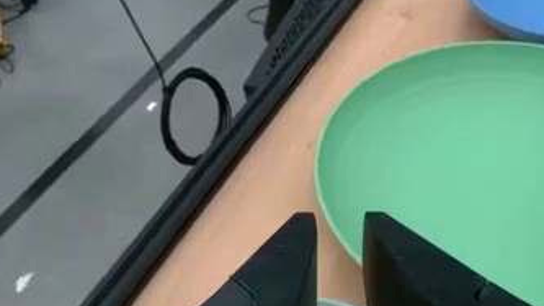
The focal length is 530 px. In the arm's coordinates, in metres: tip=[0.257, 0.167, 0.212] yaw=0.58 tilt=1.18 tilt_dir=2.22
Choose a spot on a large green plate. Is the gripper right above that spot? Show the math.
Large green plate: at (521, 154)
Going straight down, the gripper lands: below the image
Gap right in the image ~ 0.126 m
Gap up in the image ~ 0.213 m
Image right, in the arm's axes = (cos(yaw), sin(yaw)) = (cos(0.58), sin(0.58)) = (0.836, 0.548)
Image up, in the arm's axes = (-sin(yaw), cos(yaw)) = (-0.548, 0.836)
Move = gap right * image right + gap up * image up = 0.126 * (0.836, 0.548) + 0.213 * (-0.548, 0.836) = (-0.011, 0.247) m
New position = tip + move = (0.257, 0.167) + (-0.011, 0.247) = (0.246, 0.414) m
Distance to move = sqrt((-0.011)**2 + 0.247**2) = 0.247 m
Lined up (within 0.02 m)? 0.247 >= 0.02, so no
